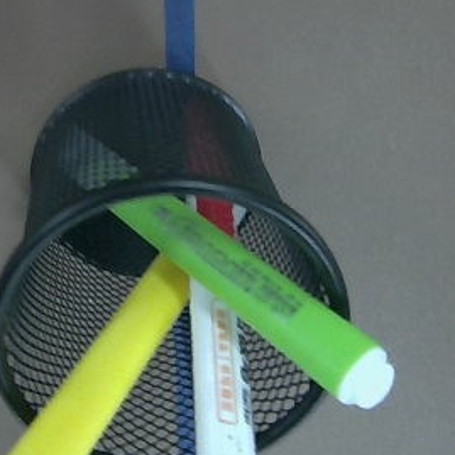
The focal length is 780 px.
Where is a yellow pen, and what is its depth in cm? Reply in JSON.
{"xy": [102, 384], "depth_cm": 19.1}
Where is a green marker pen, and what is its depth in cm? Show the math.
Pixel: (254, 295)
Edges: (239, 315), (275, 270)
Size in pixels = √((275 − 239)² + (315 − 270)²) = 58 px
Actual size ≈ 1.4 cm
Depth = focal length × actual size ÷ size in pixels = 780 × 1.4 ÷ 58 = 18.8 cm
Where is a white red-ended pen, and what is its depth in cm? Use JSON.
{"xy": [227, 420], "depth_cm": 19.2}
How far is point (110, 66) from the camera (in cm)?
26.5
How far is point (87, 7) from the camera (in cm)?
25.6
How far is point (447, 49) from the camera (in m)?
0.267
